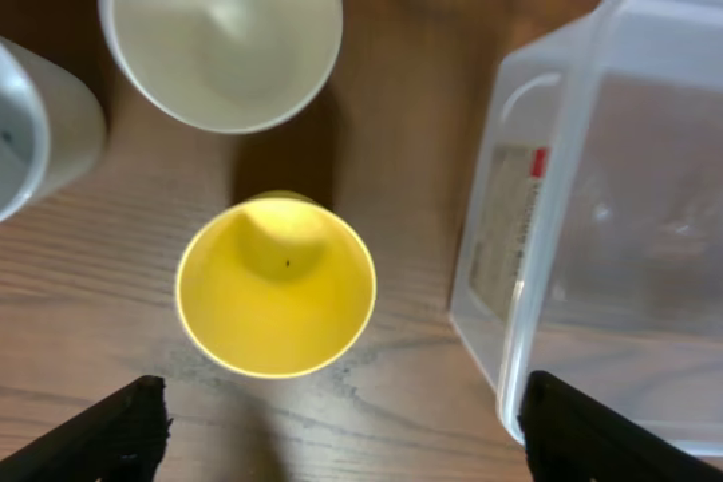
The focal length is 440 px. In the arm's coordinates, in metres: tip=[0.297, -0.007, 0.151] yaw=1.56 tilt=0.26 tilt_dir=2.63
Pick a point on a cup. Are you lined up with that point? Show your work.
Cup: pixel (276, 279)
Going straight down, the gripper lands at: (299, 237)
Error right in the image ≈ -0.014 m
Error up in the image ≈ -0.024 m
Image right, in the arm's axes = (cos(yaw), sin(yaw)) = (cos(1.56), sin(1.56)) = (0.011, 1.000)
Image up, in the arm's axes = (-sin(yaw), cos(yaw)) = (-1.000, 0.011)
Move = error right · image right + error up · image up = -0.014 · (0.011, 1.000) + (-0.024) · (-1.000, 0.011) = (0.024, -0.014) m
Target = tip + move = (0.297, -0.007) + (0.024, -0.014) = (0.321, -0.021) m
Distance to move = √(0.024² + (-0.014)²) = 0.028 m
Lined up (within 0.02 m)? 0.028 ≥ 0.02, so no
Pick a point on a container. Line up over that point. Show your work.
Container: pixel (607, 296)
Going straight down, the gripper lands at: (299, 237)
Error right in the image ≈ 0.201 m
Error up in the image ≈ -0.044 m
Image right, in the arm's axes = (cos(yaw), sin(yaw)) = (cos(1.56), sin(1.56)) = (0.011, 1.000)
Image up, in the arm's axes = (-sin(yaw), cos(yaw)) = (-1.000, 0.011)
Move = error right · image right + error up · image up = 0.201 · (0.011, 1.000) + (-0.044) · (-1.000, 0.011) = (0.046, 0.201) m
Target = tip + move = (0.297, -0.007) + (0.046, 0.201) = (0.343, 0.194) m
Distance to move = √(0.046² + 0.201²) = 0.206 m
Already lined up (within 0.02 m)? 0.206 ≥ 0.02, so no
